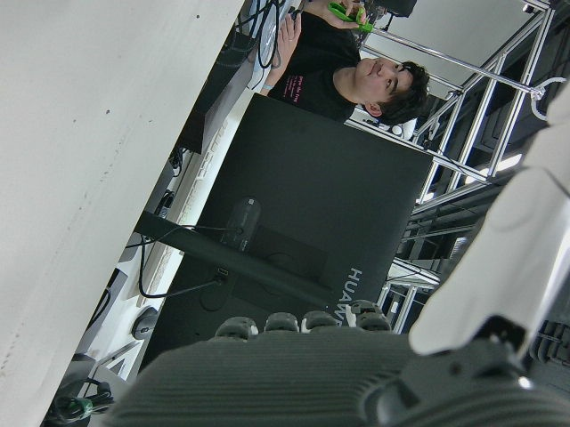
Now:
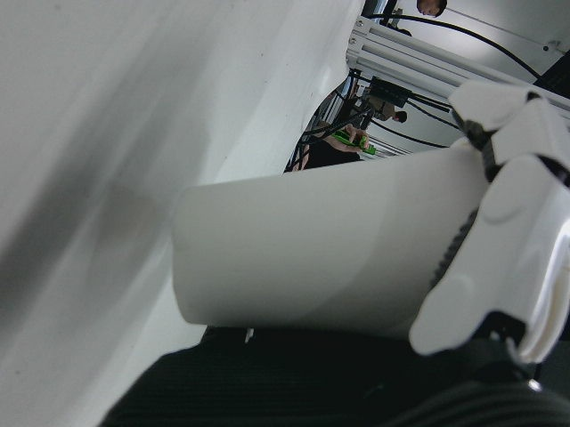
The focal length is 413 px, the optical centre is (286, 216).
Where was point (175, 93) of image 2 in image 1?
out of view
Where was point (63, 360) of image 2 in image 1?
out of view
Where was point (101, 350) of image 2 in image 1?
out of view
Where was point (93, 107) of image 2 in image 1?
out of view
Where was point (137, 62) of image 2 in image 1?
out of view
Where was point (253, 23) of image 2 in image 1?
out of view
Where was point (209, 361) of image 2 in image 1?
on the gripper
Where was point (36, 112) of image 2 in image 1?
out of view
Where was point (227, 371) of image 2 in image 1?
on the gripper
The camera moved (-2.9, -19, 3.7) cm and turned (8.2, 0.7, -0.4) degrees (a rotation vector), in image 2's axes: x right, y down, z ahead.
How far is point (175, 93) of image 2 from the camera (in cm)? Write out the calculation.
In image 1: out of view, so can't triangulate
Estimated depth ≈ 14.9 cm
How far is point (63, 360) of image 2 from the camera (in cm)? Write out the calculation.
In image 1: out of view, so can't triangulate
Estimated depth ≈ 15.0 cm
